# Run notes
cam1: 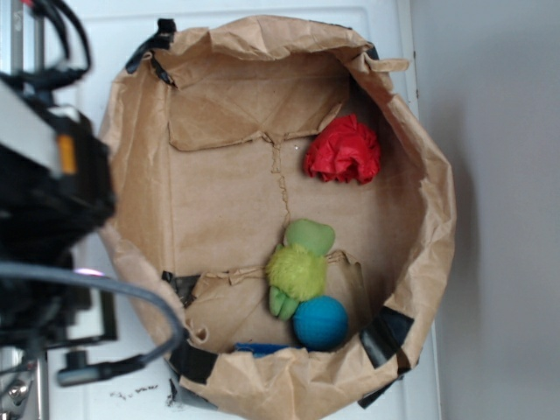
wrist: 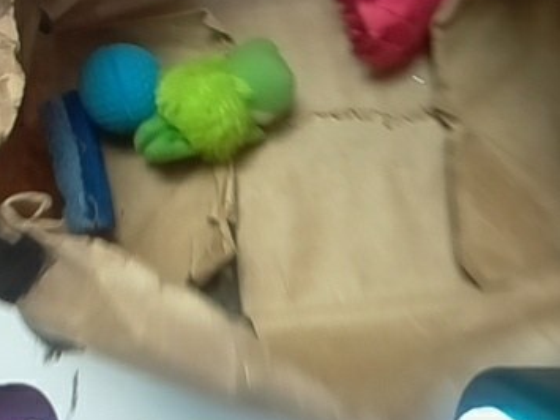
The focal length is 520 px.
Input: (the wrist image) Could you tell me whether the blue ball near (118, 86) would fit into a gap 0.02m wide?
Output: No
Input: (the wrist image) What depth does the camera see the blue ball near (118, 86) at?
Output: 0.226m
